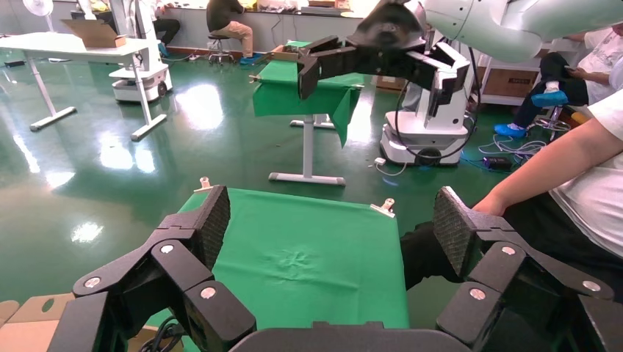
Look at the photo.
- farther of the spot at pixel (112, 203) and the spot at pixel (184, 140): the spot at pixel (184, 140)
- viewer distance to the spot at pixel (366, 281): 2 feet
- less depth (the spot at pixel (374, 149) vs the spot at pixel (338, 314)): the spot at pixel (338, 314)
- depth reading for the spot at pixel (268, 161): 9 feet
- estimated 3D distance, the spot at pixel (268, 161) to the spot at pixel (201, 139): 2 feet
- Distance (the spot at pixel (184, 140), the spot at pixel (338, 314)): 9 feet
